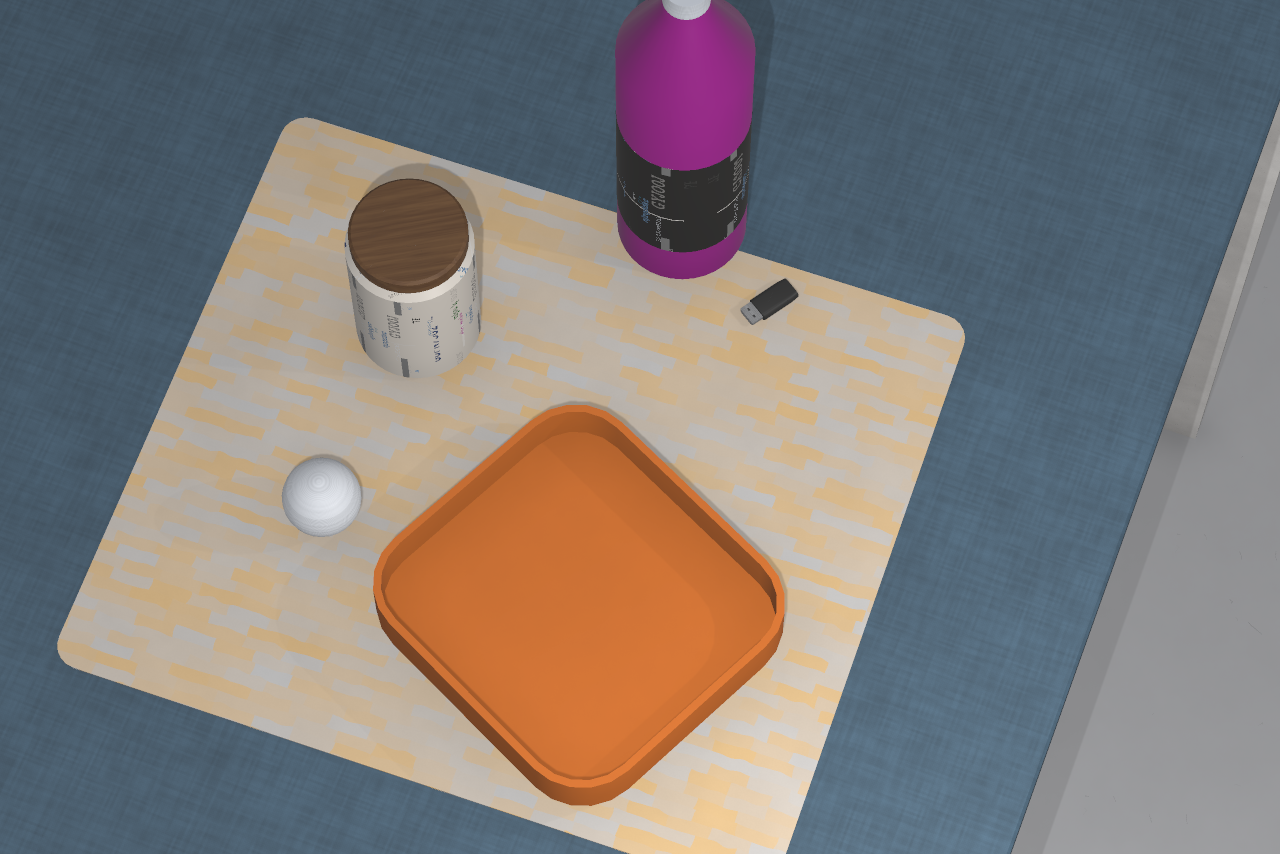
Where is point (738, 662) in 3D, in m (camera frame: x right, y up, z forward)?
(0.063, -0.150, 2.487)

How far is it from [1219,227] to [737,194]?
1.124ft

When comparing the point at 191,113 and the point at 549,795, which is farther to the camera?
the point at 191,113

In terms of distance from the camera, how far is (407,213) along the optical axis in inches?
98.56

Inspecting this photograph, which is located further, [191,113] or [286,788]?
[191,113]

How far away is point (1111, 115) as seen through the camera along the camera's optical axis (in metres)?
2.693

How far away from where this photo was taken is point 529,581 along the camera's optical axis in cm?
254.5

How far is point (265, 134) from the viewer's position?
105.78 inches

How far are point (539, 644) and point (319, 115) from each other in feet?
1.386

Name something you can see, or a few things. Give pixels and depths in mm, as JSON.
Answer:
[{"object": "tray", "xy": [579, 604], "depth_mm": 2538}, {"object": "jar", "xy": [413, 278], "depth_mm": 2484}]

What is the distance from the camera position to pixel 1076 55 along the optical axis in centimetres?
271.3

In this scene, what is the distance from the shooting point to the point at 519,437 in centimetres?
255.2

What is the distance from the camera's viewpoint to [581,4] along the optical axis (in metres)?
2.730

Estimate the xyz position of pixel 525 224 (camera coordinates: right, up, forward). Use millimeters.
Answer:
(-78, 138, 2657)

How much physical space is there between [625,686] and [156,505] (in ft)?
1.098

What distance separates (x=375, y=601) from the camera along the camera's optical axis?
8.259 ft

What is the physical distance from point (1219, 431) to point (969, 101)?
3.105ft
